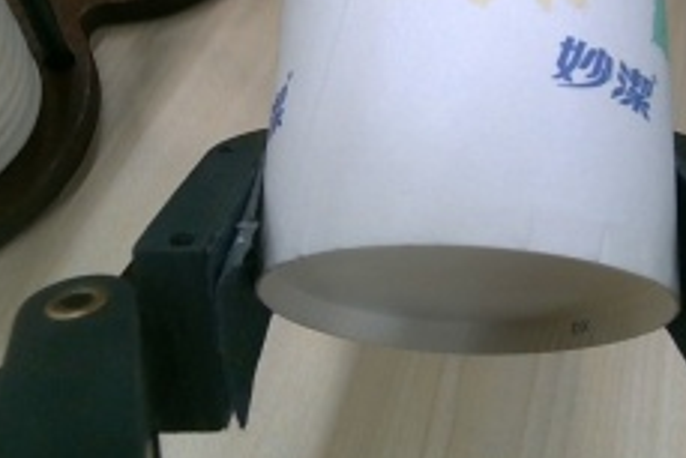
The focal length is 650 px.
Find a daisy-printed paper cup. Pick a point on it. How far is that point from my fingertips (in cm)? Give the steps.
Where the fingertips would meet: pixel (451, 178), depth ≈ 11.4 cm
Daisy-printed paper cup: pixel (471, 234), depth ≈ 5.9 cm
Forward = object depth - fingertip depth = 5.9 - 11.4 = -5.5 cm
Right of the fingertips ≈ -0.3 cm
Down from the fingertips ≈ 0.2 cm
Distance = √(forward² + right² + down²) = √((-5.5)² + (-0.3)² + 0.2²) = 5.5 cm
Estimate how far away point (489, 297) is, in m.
0.076
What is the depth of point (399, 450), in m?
0.155
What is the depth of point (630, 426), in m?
0.165
